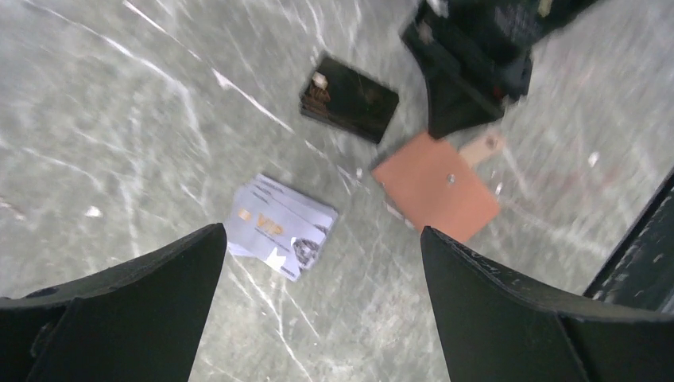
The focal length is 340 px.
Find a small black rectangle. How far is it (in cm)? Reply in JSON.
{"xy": [350, 103], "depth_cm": 33.7}
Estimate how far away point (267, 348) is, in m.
0.33
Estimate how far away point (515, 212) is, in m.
0.35
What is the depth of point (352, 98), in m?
0.34
